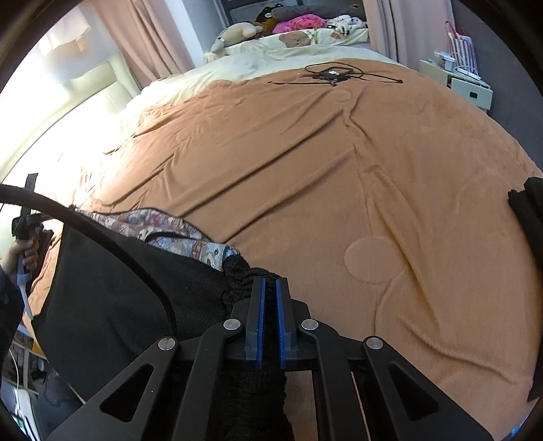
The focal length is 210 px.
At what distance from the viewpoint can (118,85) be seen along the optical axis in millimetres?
1005

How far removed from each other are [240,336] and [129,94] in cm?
174.5

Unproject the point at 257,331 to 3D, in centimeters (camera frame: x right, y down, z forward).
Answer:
(-0.5, 4.1, 7.2)

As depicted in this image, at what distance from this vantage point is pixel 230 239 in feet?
0.723

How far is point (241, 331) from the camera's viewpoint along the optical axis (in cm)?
7.2

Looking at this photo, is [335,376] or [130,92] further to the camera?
[130,92]

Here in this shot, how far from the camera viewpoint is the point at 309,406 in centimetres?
11.0

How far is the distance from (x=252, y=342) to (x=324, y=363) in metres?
0.027

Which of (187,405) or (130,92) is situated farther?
(130,92)

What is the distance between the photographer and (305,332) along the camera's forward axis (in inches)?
2.79

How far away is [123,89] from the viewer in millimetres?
1052

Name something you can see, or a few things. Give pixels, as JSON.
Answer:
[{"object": "pants", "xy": [111, 290]}]

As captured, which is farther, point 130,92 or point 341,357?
point 130,92

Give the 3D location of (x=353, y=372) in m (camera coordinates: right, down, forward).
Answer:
(0.029, 0.053, 0.058)

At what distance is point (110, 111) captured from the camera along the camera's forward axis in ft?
3.326

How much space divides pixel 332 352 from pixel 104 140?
1.101 m

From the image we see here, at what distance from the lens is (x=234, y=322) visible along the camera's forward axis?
0.076 metres
